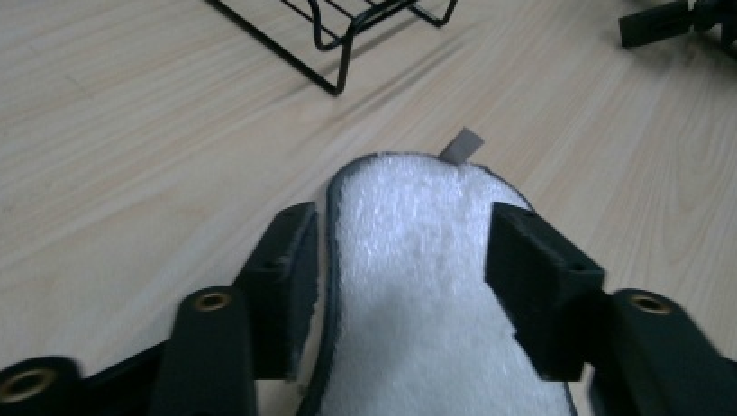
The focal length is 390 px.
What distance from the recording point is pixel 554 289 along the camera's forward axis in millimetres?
72

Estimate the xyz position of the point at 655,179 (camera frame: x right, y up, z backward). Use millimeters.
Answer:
(165, 17, -223)

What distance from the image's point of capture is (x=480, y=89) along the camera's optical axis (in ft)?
0.766

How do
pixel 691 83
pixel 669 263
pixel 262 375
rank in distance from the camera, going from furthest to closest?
pixel 691 83, pixel 669 263, pixel 262 375

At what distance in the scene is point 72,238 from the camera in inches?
5.46

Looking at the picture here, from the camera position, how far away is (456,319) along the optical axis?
0.148m

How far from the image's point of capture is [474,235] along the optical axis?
0.545 feet

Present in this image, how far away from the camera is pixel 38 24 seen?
0.620ft

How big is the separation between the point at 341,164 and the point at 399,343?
0.083 metres

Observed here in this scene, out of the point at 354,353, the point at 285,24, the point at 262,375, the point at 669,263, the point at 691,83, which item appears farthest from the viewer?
the point at 691,83

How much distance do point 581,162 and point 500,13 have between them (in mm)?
141

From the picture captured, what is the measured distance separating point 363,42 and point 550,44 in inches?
5.68

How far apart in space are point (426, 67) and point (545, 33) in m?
0.120

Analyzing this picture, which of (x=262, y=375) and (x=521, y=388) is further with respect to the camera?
(x=521, y=388)

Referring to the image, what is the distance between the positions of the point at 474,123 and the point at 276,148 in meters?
0.109

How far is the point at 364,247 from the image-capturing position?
154mm

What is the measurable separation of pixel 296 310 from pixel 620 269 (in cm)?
17.1

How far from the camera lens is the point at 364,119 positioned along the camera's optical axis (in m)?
0.200

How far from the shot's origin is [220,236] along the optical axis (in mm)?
151

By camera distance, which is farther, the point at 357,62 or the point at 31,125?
the point at 357,62

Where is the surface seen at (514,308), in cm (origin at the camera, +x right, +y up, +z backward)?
(3.3, -2.2, -8.7)

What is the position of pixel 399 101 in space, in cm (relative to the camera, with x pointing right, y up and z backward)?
(1.7, 5.8, -21.3)

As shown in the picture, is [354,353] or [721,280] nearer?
[354,353]
